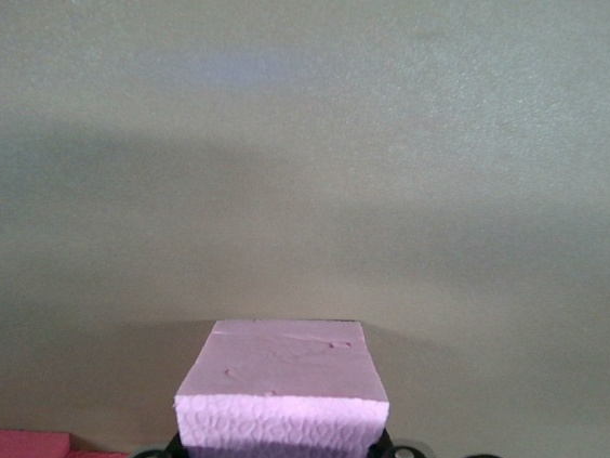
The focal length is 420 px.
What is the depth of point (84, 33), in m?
0.143
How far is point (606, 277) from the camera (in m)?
0.180
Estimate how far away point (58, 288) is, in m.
0.168
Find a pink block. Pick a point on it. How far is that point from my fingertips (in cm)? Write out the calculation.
Where the fingertips would meet: pixel (286, 414), depth ≈ 16.4 cm
Pink block: pixel (281, 403), depth ≈ 11.6 cm
Forward = object depth - fingertip depth = 11.6 - 16.4 = -4.8 cm
Right of the fingertips ≈ 0.2 cm
Down from the fingertips ≈ -2.0 cm
Distance = sqrt(forward^2 + right^2 + down^2) = sqrt((-4.8)^2 + 0.2^2 + (-2.0)^2) = 5.2 cm
